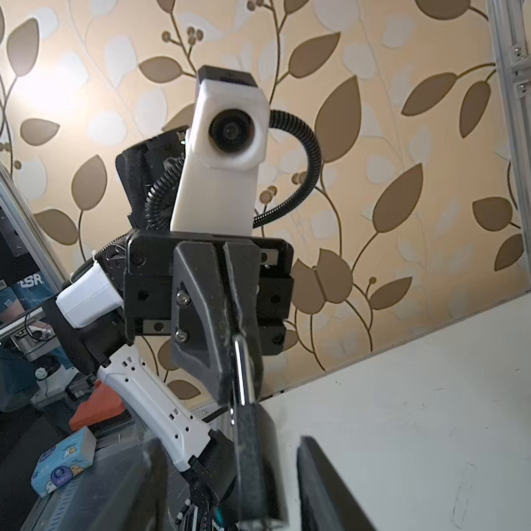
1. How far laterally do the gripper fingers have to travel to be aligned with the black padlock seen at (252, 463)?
right: 0.7 centimetres
